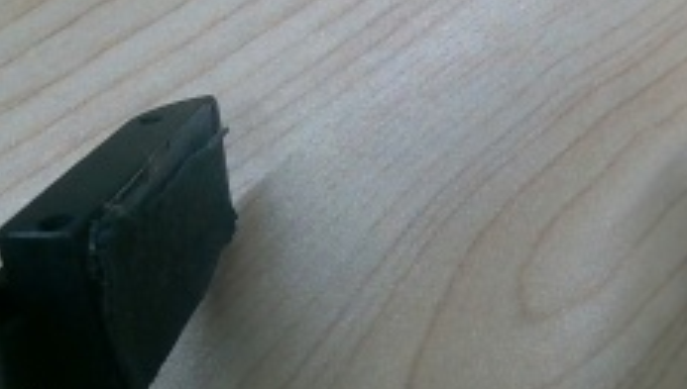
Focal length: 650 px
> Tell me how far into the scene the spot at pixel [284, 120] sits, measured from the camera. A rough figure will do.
Approximately 11cm.
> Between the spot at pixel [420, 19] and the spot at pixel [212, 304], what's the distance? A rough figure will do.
Approximately 6cm.
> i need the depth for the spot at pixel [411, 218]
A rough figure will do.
Approximately 10cm.
